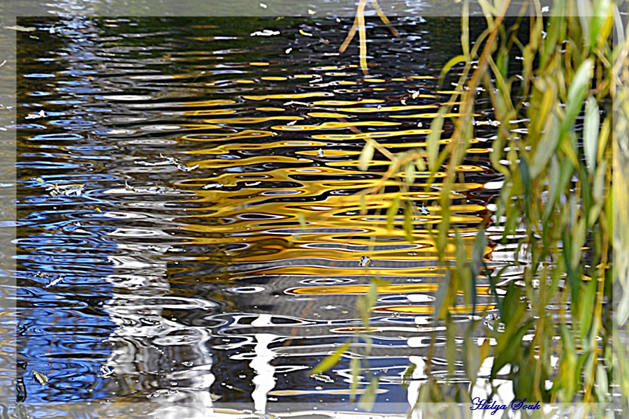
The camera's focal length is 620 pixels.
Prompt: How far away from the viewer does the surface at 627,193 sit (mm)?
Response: About 710 mm.

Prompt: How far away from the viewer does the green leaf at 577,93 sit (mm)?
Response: About 665 mm.

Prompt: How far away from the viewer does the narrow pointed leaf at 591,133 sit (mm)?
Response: About 678 mm.

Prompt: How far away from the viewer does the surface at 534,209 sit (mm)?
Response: About 752 mm.

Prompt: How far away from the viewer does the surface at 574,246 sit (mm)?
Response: About 718 mm.

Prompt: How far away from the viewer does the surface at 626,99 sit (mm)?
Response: About 700 mm.

